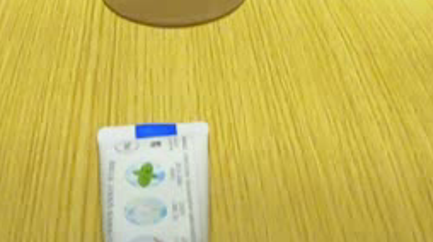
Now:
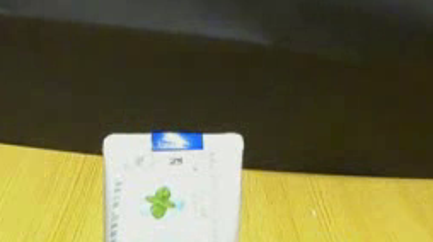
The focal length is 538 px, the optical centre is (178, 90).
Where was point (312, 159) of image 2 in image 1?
out of view
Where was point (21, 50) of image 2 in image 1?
out of view
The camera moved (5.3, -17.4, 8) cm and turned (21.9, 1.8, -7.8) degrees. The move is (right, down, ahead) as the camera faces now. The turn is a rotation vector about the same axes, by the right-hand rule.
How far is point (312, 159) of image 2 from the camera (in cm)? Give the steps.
In image 1: out of view, so can't triangulate
Depth ≈ 54.1 cm
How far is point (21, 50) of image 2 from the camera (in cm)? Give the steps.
In image 1: out of view, so can't triangulate
Depth ≈ 49.3 cm
